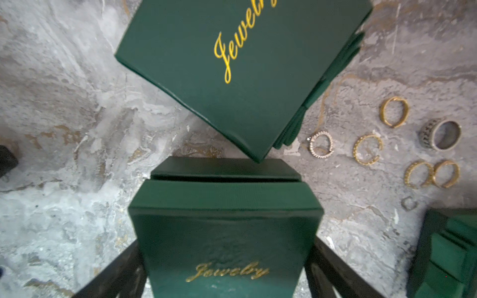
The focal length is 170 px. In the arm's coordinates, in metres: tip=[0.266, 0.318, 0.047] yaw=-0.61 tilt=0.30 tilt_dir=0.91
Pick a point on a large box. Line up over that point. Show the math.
Large box: at (232, 77)
Where the gripper would land: (229, 209)
Offset right in the picture ≈ 0.001 m
Offset up in the picture ≈ 0.082 m
Picture right, in the arm's axes = (cos(yaw), sin(yaw)) = (cos(-0.61), sin(-0.61)) = (0.820, -0.573)
Picture up, in the arm's axes = (-sin(yaw), cos(yaw)) = (0.573, 0.820)
Move = offset right × picture right + offset up × picture up = 0.001 × (0.820, -0.573) + 0.082 × (0.573, 0.820) = (0.048, 0.067) m
Target = tip + move = (0.266, 0.318) + (0.048, 0.067) = (0.314, 0.385) m
Distance to move = √(0.048² + 0.067²) = 0.082 m
Lined up before the move (within 0.02 m)? 0.082 ≥ 0.02, so no
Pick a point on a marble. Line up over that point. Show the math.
Marble: at (77, 129)
Where the gripper would land: (229, 209)
Offset right in the picture ≈ -0.105 m
Offset up in the picture ≈ 0.057 m
Picture right, in the arm's axes = (cos(yaw), sin(yaw)) = (cos(-0.61), sin(-0.61)) = (0.820, -0.573)
Picture up, in the arm's axes = (-sin(yaw), cos(yaw)) = (0.573, 0.820)
Move = offset right × picture right + offset up × picture up = -0.105 × (0.820, -0.573) + 0.057 × (0.573, 0.820) = (-0.053, 0.107) m
Target = tip + move = (0.266, 0.318) + (-0.053, 0.107) = (0.213, 0.425) m
Distance to move = √((-0.053)² + 0.107²) = 0.119 m
Lined up before the move (within 0.02 m)? 0.119 ≥ 0.02, so no
